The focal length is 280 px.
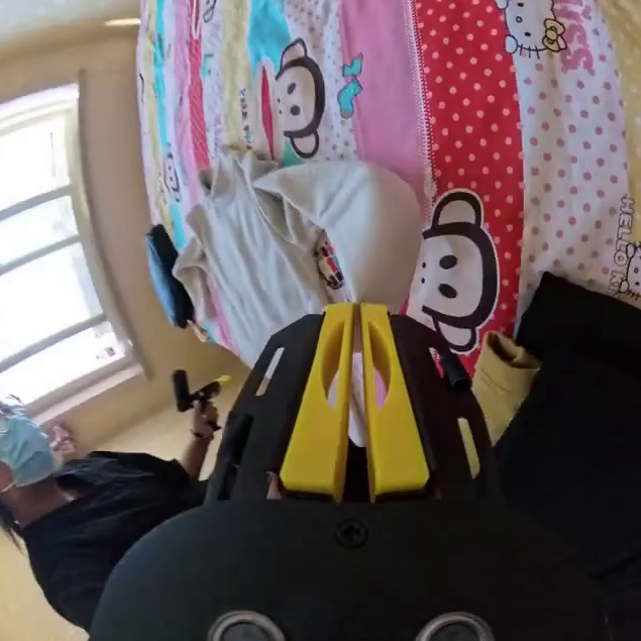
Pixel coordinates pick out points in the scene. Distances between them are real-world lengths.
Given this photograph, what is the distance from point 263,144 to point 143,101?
2.467ft

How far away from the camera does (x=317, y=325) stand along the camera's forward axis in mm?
105

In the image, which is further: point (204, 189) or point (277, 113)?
point (204, 189)

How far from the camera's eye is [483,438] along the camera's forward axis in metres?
0.063

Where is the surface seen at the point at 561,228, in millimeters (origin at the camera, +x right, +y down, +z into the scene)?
(178, -68, 154)

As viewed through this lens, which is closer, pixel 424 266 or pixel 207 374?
pixel 424 266

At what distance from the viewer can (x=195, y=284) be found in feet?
2.257

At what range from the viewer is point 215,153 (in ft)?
1.484

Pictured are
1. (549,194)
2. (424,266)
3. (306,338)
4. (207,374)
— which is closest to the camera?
(306,338)

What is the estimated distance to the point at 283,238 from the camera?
368 mm

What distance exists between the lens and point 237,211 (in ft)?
1.434

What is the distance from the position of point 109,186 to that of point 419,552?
4.764 feet

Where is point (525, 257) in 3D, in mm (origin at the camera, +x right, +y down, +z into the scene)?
(164, -50, 186)

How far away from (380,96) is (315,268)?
0.223 metres

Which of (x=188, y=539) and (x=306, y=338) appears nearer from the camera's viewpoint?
(x=188, y=539)

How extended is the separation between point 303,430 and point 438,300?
9.13 inches

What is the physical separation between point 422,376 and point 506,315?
19.0 cm

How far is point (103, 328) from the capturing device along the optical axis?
122.1 centimetres

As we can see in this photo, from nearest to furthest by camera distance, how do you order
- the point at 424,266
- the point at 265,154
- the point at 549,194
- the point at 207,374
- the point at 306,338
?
the point at 306,338, the point at 549,194, the point at 424,266, the point at 265,154, the point at 207,374

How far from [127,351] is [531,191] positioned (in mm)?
1604

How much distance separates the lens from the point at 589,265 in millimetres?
147

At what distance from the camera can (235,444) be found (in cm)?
6.9

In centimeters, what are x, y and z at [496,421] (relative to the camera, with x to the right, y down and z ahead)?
(14.9, 8.8, 20.4)
